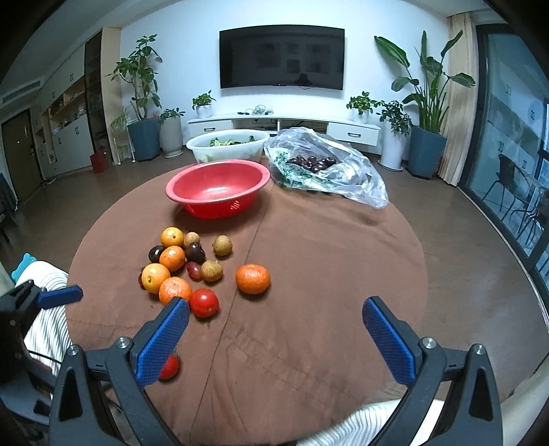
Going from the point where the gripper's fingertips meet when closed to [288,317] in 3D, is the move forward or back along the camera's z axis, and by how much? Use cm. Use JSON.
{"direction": "forward", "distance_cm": 8.2}

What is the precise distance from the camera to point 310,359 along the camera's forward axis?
0.173m

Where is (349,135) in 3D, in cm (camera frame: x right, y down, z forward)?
(79.6, -110.4, 197.9)

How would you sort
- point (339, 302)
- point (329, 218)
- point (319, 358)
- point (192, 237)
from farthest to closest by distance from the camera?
point (329, 218), point (192, 237), point (339, 302), point (319, 358)

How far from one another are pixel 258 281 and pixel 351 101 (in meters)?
2.321

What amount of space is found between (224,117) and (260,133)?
1.872 meters

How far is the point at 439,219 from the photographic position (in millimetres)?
1318

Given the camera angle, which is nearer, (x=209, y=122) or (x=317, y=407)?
(x=317, y=407)

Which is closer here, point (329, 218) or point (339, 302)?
point (339, 302)

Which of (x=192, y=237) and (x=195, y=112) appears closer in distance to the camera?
(x=192, y=237)

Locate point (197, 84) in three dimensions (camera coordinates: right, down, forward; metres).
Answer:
(-0.963, -1.905, 1.968)

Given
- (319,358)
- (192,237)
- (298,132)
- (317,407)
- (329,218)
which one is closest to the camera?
(317,407)

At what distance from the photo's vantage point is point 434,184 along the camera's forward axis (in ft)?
6.250

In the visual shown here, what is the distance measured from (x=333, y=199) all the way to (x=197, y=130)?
2.365 m

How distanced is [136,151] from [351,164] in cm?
268.6

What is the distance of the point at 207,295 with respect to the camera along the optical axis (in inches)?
7.91

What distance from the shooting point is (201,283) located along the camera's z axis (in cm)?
24.3

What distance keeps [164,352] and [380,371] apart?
0.189 metres

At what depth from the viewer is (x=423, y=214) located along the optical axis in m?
1.357

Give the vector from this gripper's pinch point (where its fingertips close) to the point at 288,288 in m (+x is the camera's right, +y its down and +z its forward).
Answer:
(0.014, 0.023, 0.114)

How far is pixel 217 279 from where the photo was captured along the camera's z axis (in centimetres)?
24.4

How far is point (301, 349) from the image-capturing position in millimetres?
181

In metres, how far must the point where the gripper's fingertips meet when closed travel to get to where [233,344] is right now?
0.097

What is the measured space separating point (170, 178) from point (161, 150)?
2396mm

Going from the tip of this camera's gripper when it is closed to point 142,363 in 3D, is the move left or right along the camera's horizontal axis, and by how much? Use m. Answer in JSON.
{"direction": "left", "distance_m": 0.049}

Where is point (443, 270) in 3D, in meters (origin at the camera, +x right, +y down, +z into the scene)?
(0.967, 0.189, 0.915)

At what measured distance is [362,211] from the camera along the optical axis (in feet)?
1.263
